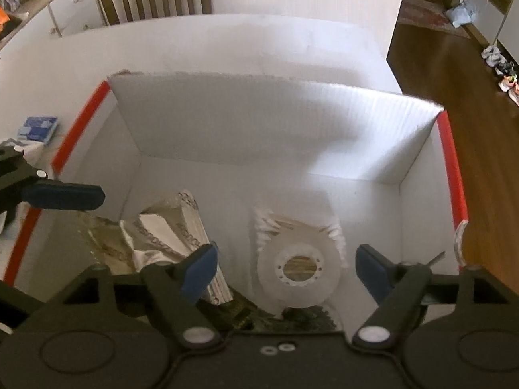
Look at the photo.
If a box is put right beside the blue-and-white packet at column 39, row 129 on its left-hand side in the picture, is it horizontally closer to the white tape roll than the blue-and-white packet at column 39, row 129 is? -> no
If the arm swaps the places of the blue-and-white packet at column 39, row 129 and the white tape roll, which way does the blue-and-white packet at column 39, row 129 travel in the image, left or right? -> right
